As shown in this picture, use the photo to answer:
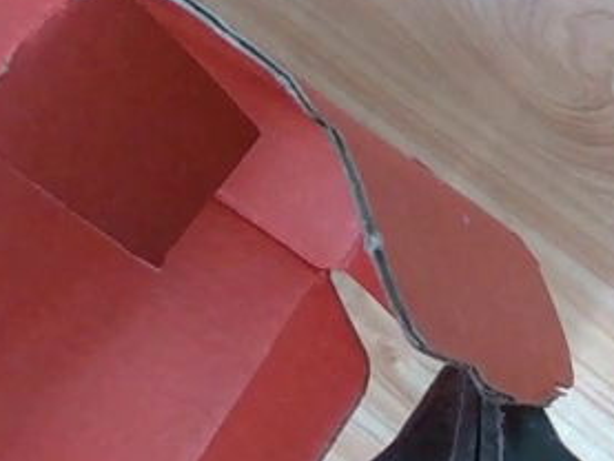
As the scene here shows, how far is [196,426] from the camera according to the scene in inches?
6.71

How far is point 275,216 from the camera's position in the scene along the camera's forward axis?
0.17 m

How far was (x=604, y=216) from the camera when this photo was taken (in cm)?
22.2

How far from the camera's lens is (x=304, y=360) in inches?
6.53

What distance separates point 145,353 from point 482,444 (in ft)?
0.28

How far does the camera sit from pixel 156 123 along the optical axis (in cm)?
11.2

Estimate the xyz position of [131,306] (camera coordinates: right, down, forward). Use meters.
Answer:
(-0.031, 0.014, 0.182)

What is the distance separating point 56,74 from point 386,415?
17.2 cm

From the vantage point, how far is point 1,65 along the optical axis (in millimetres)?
97

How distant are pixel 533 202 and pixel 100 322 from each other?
0.10 metres

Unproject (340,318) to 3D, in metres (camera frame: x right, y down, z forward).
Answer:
(0.006, 0.015, 0.166)

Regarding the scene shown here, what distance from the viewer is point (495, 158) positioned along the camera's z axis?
231 millimetres

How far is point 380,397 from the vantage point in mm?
254

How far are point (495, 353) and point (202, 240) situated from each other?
0.07 metres

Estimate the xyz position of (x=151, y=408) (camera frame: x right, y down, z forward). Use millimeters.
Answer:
(-27, 32, 175)

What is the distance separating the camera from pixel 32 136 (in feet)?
0.34
